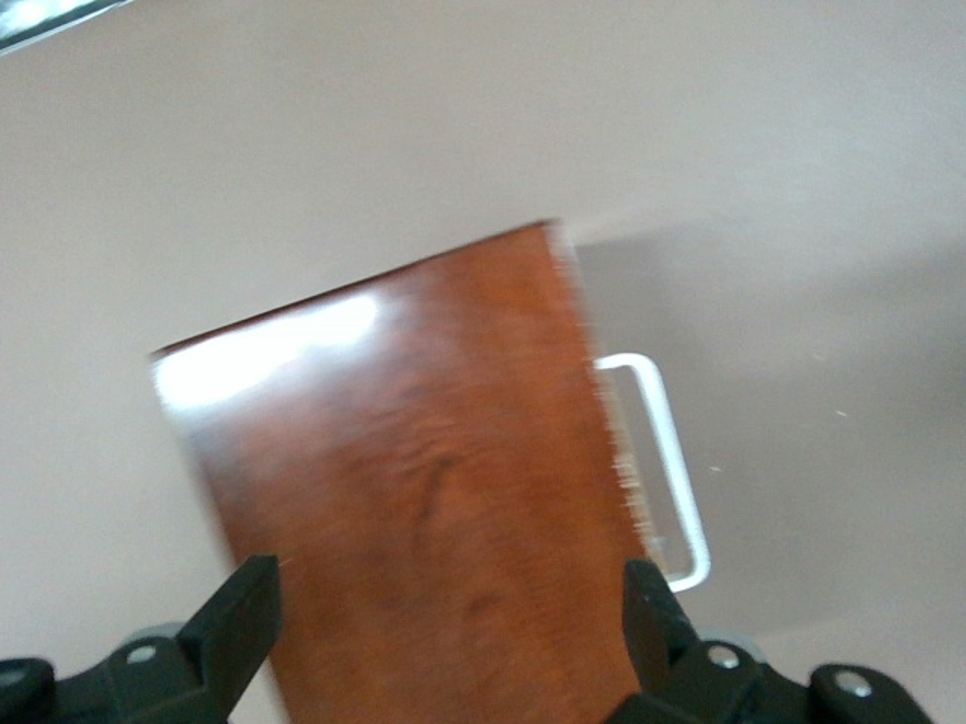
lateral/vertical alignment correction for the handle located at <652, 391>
Right by 16.1 cm; up by 0.8 cm.

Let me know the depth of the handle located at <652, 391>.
About 53.7 cm.

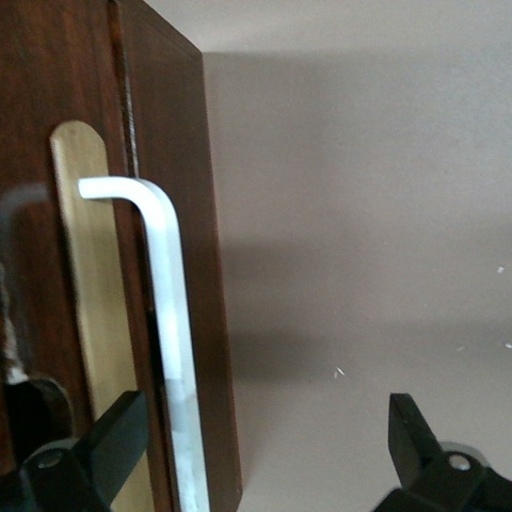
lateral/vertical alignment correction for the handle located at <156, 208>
Left by 3.8 cm; up by 8.2 cm.

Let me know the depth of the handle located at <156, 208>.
About 14.4 cm.

